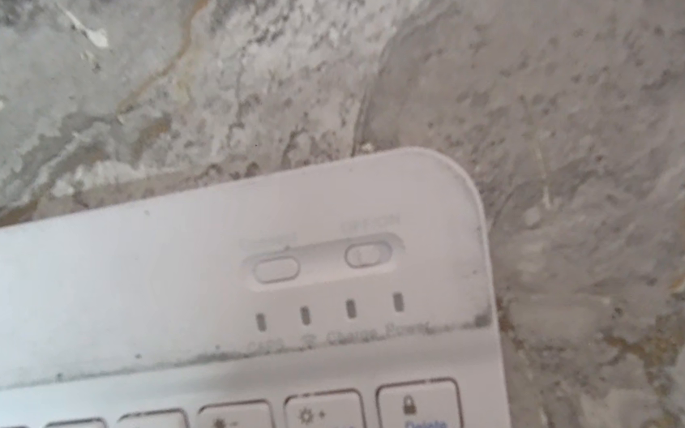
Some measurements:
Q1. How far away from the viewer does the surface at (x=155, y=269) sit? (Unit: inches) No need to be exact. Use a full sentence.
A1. Along the camera's viewing axis, the surface at (x=155, y=269) is 4 inches out.

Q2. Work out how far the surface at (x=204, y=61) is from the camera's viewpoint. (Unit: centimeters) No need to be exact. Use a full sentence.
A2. Looking through the camera, the surface at (x=204, y=61) is about 10 centimeters away.

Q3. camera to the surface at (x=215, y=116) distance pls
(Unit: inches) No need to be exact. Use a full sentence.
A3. The camera is separated from the surface at (x=215, y=116) by 4 inches.

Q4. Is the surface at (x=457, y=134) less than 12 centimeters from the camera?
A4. Yes

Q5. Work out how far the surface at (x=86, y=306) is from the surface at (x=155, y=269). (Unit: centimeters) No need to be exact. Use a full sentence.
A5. The actual distance between the surface at (x=86, y=306) and the surface at (x=155, y=269) is close to 2 centimeters.

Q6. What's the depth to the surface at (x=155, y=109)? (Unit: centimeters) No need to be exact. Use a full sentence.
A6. The surface at (x=155, y=109) is at a depth of 11 centimeters.

